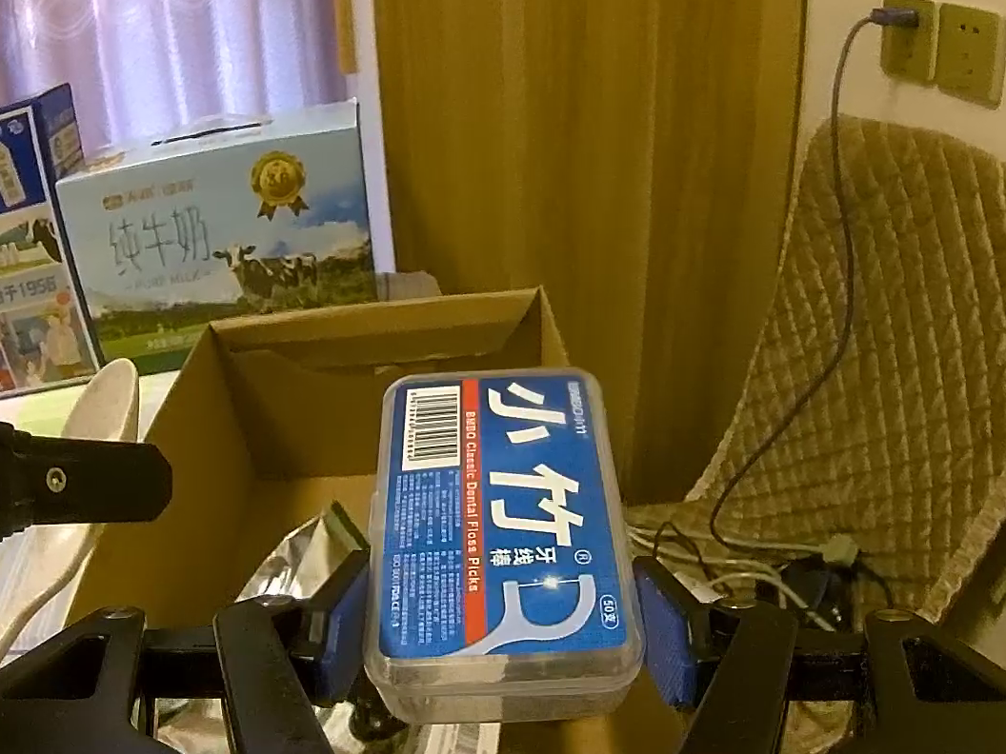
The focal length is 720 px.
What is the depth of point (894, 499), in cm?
62.3
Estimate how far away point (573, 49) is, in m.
0.683
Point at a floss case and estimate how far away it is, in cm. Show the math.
Location: (506, 532)
Endpoints: (371, 552), (624, 541)
Apparent size = √((624 - 371)² + (552 - 541)²) = 253 px
True size ≈ 4.8 cm
Depth = focal length · true size / apparent size = 720 · 4.8 / 253 = 13.7 cm
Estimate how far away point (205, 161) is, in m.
0.528
